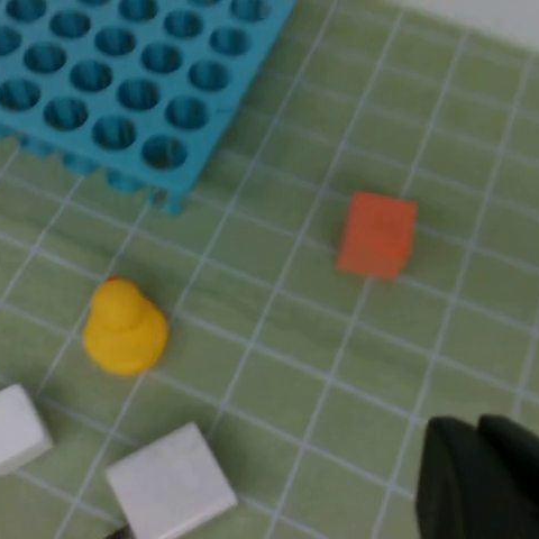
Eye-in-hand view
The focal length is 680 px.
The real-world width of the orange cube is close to 38 mm.
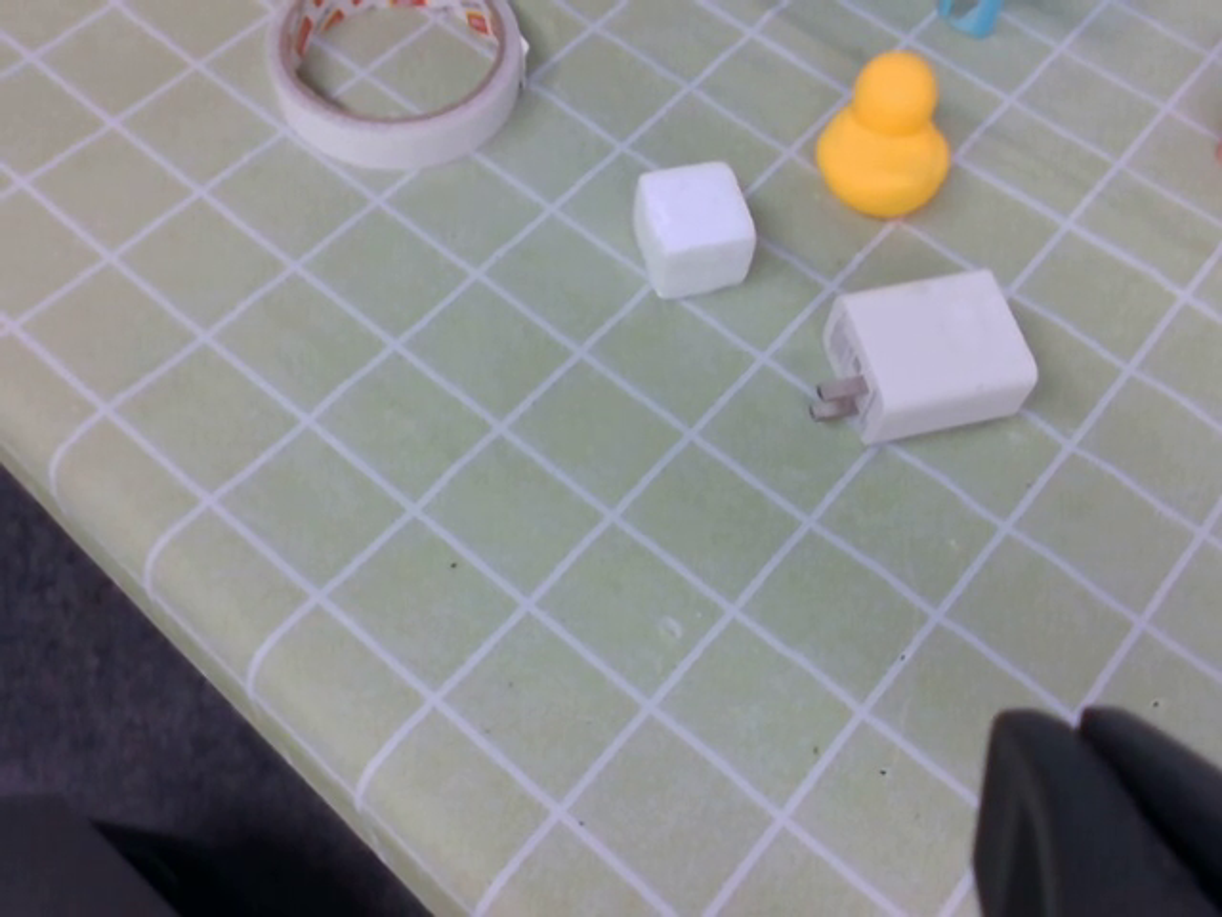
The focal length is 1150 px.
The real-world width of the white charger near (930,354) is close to 59 mm.
